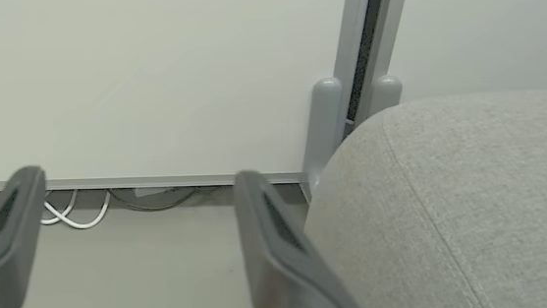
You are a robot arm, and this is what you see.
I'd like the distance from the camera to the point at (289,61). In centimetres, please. 68.6 centimetres
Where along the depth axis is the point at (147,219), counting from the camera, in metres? 0.784 metres
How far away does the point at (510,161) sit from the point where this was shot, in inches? 13.8 inches
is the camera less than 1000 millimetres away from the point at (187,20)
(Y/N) Y
